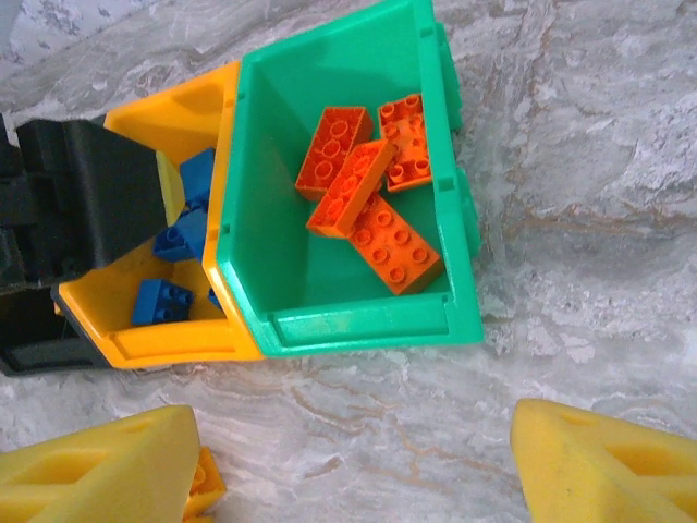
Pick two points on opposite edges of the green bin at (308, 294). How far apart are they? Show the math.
Physical size ≈ 18.3 cm
Edges: (332, 21), (355, 349)
Size in pixels = √((355 - 332)² + (349 - 21)²) = 329 px
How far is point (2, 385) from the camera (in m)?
0.380
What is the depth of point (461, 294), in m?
0.187
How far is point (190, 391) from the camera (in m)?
0.292
